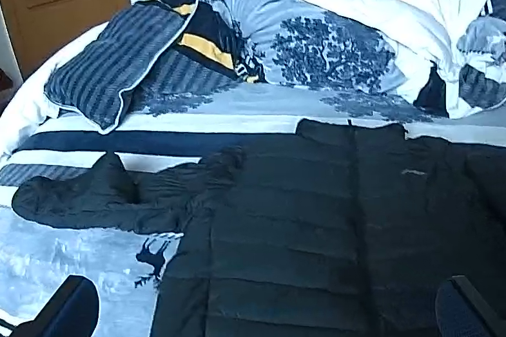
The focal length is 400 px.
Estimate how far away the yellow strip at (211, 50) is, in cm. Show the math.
True span ≈ 16.4 cm
Opposite edges: (182, 36), (233, 61)
Apparent span = sqrt((233 - 182)^2 + (61 - 36)^2) = 57 px
Distance from the camera = focal length * true span / apparent span = 400 * 16.4 / 57 = 115.1 cm
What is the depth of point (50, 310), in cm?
8.5
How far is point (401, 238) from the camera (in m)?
0.540
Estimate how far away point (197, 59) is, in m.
1.065
